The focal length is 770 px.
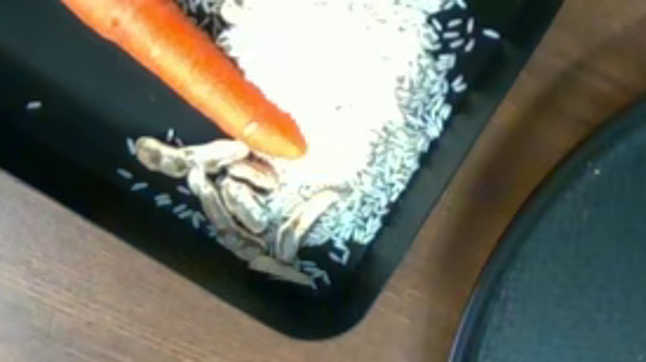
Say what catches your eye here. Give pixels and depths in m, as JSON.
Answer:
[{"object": "carrot", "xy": [158, 22], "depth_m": 0.305}]

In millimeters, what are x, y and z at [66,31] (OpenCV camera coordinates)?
(-105, -61, 332)

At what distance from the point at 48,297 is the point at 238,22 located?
0.146 meters

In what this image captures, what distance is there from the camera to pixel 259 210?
0.331m

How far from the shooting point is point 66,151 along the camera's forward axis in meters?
0.337

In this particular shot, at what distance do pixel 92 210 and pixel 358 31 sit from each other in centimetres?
13.1

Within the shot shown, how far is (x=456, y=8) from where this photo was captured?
1.053ft

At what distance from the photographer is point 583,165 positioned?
0.321 m

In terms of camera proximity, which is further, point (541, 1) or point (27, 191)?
point (27, 191)

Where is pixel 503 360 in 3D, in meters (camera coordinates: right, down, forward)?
(0.081, 0.081, 0.334)

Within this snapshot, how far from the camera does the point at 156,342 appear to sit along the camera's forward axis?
1.131ft

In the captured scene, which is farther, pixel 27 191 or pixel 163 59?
pixel 27 191

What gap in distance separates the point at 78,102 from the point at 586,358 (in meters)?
0.248

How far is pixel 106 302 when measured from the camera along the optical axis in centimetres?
34.4

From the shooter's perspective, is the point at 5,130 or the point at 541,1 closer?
the point at 541,1

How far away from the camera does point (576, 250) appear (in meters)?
0.327

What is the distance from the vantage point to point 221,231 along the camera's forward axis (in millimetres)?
333

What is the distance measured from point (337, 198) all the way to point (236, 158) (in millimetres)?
46
